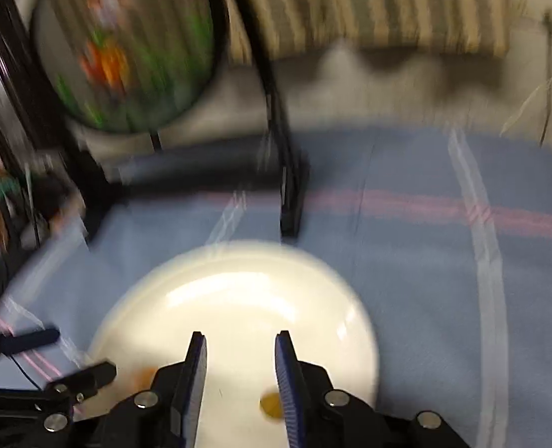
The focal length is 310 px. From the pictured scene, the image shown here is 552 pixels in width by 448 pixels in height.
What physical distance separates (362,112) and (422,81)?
23.1 centimetres

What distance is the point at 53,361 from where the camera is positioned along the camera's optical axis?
0.913ft

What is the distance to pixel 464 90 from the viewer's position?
2.433 feet

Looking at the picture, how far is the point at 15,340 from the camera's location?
15.6 cm

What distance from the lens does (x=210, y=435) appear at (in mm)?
196

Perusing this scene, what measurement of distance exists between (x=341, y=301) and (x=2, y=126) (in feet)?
6.250

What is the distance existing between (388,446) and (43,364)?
1.315ft

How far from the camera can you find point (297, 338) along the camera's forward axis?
0.809ft

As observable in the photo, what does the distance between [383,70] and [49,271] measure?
972mm

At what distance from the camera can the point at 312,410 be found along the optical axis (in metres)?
0.072

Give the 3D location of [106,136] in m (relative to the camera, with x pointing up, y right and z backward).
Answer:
(0.135, -0.238, -0.386)

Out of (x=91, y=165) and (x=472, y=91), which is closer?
(x=91, y=165)

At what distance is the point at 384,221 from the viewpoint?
1.060 feet

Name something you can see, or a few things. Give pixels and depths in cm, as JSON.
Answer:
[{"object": "plate", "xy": [247, 297], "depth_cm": 28.9}, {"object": "small yellow fruit", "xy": [270, 406], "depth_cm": 20.8}]

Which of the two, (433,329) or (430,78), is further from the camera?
(430,78)

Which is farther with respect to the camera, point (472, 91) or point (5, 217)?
point (5, 217)

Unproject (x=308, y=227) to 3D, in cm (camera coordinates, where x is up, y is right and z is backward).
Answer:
(-0.3, 3.8, -35.5)

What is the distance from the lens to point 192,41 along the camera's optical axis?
0.927 ft
